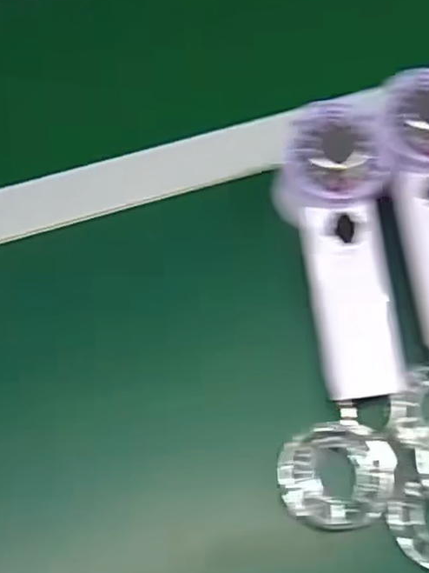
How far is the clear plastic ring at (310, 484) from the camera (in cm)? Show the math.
Endpoints: (276, 476), (395, 476)
Physical span ≈ 6.6 cm
Span in the image = 395 - 276 = 119 px
Focal length ≈ 670 px
Distance from the camera = focal length × physical span / span in the image = 670 × 6.6 / 119 = 37.2 cm
